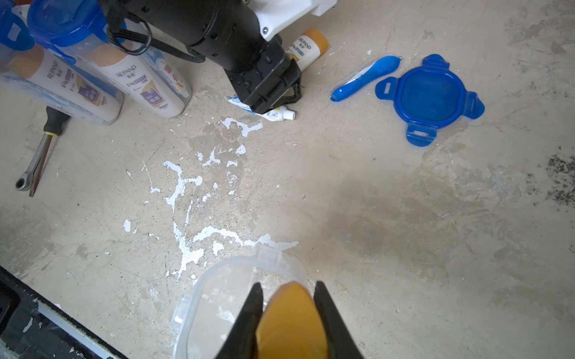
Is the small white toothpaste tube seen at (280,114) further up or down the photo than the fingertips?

up

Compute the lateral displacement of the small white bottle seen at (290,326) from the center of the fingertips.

0.1 centimetres right

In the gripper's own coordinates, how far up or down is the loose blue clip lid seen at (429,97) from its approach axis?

5.9 centimetres up

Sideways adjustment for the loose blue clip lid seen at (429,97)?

18.6 centimetres right

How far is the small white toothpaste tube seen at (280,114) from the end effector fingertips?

23.8 centimetres

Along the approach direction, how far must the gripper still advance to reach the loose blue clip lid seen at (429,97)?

22.1 centimetres

